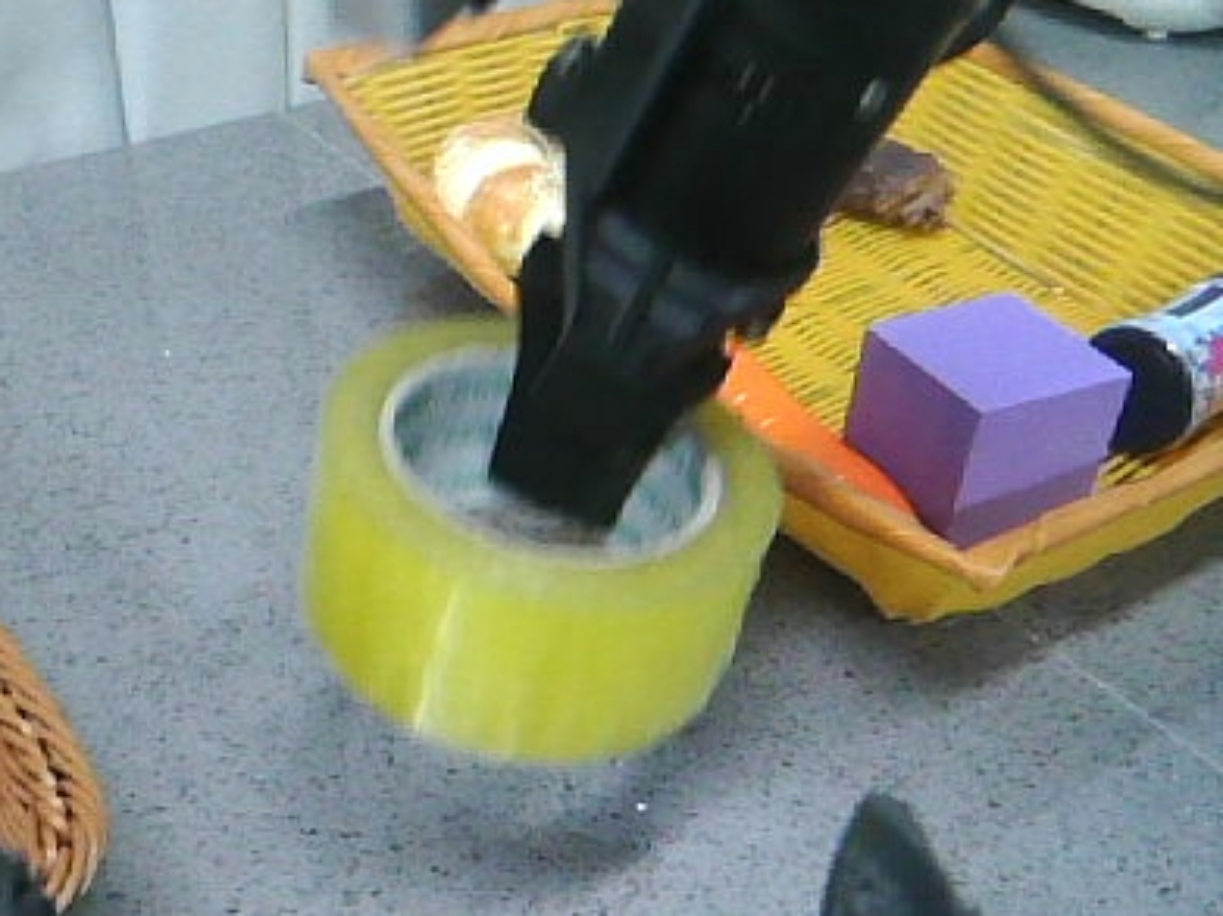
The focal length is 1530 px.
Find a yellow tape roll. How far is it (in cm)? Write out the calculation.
Pixel: (517, 639)
Edge pixels: (318, 478), (741, 623)
Size in the image = √((741 − 318)² + (623 − 478)²) = 447 px
Real size ≈ 10.2 cm
Depth = focal length × real size ÷ size in the image = 1530 × 10.2 ÷ 447 = 34.9 cm
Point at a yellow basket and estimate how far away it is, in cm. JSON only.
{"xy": [1058, 229], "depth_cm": 65.7}
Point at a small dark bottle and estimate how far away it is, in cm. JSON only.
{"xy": [1218, 348], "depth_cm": 53.5}
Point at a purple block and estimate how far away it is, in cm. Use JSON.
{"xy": [983, 404], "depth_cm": 46.7}
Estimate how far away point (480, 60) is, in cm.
67.8
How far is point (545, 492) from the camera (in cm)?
38.2
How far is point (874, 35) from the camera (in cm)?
29.5
